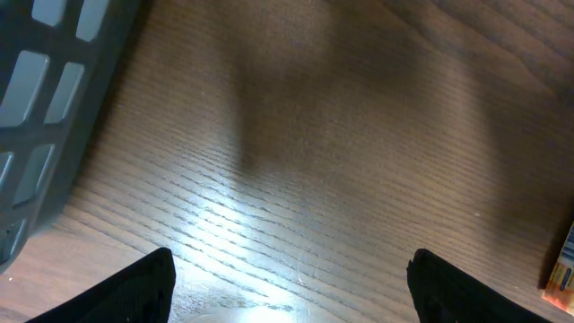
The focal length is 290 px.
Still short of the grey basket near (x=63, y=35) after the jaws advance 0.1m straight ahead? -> no
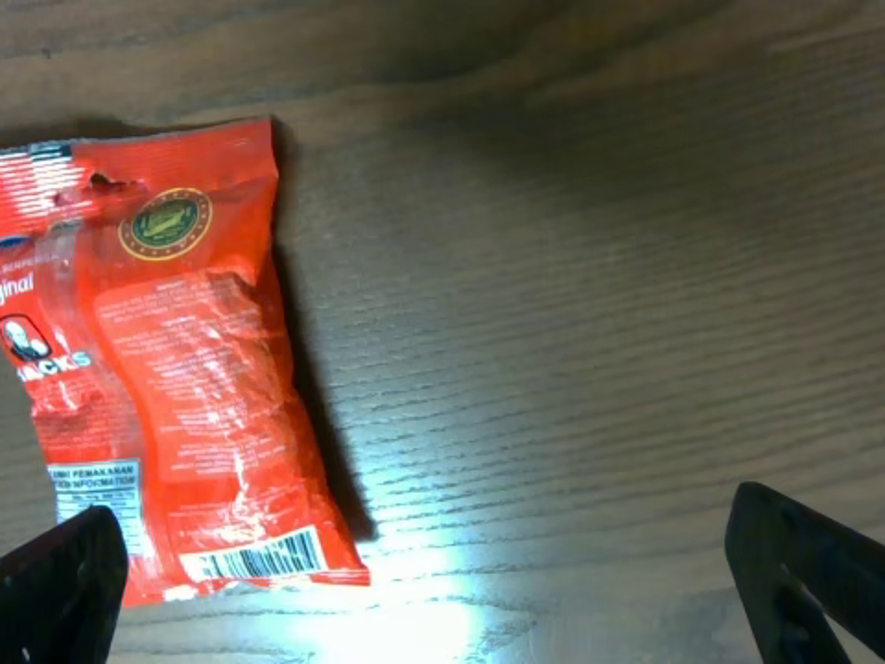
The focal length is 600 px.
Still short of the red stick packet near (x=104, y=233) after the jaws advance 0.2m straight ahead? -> no
